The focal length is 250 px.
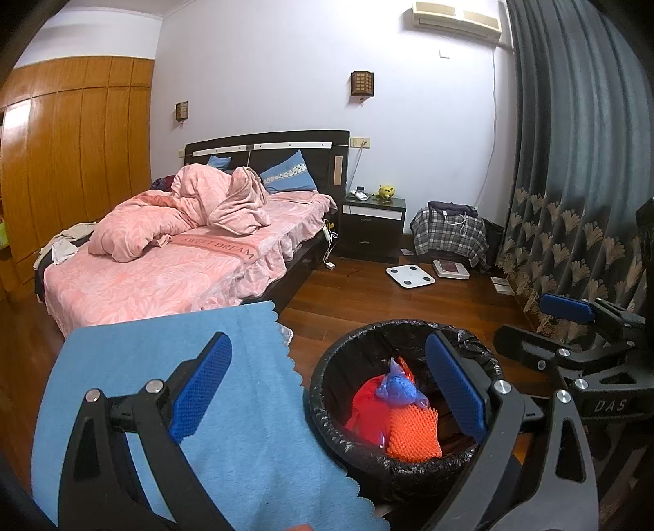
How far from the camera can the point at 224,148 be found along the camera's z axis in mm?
2291

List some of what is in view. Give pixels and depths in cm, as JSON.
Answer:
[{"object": "blue cloth", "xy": [253, 408], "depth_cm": 33.5}]

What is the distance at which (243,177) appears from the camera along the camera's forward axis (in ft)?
3.686

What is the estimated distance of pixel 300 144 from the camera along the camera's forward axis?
2.082 metres

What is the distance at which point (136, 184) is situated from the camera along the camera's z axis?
2.591 metres

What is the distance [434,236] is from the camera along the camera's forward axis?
1.874m

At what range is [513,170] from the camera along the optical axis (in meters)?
1.661

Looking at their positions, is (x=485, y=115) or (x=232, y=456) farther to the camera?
(x=485, y=115)

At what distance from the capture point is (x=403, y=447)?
31.9 cm

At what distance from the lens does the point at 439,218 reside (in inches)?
71.12

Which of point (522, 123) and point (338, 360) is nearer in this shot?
point (338, 360)

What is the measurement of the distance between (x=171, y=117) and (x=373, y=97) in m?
2.537

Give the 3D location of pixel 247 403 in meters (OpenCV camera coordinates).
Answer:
(-0.128, 0.213, 0.342)

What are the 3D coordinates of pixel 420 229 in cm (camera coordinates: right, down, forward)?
(72.9, -30.9, 189.6)

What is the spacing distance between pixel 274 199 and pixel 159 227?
100.1cm

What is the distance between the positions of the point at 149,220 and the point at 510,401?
1.273 m

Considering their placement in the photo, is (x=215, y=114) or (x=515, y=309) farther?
(x=215, y=114)

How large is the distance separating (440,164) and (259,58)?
208.9 cm
